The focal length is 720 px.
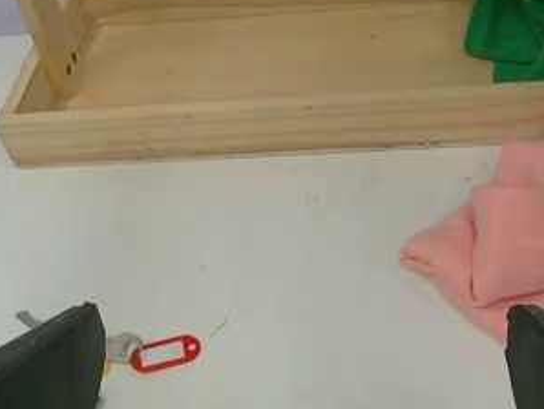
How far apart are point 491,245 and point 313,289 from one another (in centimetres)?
13.4

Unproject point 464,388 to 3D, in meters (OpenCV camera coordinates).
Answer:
(0.123, 0.117, 0.444)

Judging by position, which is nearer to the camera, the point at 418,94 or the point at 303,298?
the point at 303,298

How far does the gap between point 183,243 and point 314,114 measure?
149mm

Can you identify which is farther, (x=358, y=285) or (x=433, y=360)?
(x=358, y=285)

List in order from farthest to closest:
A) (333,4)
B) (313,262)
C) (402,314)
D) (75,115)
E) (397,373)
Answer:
(333,4) > (75,115) > (313,262) > (402,314) > (397,373)

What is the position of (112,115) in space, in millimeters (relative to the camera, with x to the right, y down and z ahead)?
(-133, -73, 607)

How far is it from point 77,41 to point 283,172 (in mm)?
286

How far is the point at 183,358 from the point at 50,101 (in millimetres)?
320

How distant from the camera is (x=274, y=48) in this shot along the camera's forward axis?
725 millimetres

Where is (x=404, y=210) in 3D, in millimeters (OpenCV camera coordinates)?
(104, 5, 554)

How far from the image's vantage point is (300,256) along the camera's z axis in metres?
0.539

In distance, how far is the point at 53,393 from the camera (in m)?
0.122

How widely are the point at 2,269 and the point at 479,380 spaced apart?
374 millimetres

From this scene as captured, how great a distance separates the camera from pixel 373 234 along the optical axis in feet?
1.780

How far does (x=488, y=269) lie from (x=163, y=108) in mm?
300

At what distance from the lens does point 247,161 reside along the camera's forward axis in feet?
2.036

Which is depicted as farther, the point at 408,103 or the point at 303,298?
the point at 408,103

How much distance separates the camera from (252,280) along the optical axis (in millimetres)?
530

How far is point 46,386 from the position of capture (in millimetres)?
118

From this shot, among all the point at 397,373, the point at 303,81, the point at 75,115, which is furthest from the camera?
the point at 303,81

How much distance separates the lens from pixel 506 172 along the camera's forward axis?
1.594 feet

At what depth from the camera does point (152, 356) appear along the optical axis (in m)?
0.494
